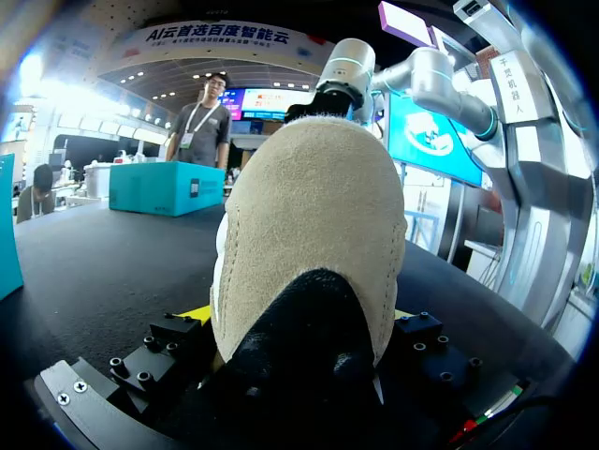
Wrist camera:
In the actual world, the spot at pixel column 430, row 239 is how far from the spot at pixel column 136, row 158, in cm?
About 716.7 cm.
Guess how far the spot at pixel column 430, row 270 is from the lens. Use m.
Depth: 0.289 m.
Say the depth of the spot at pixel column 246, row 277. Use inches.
Looks like 2.2 in.
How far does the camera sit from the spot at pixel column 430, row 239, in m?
Approximately 2.159 m.
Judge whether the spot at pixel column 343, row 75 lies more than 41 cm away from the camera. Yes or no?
no
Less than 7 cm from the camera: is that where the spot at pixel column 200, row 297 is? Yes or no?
no
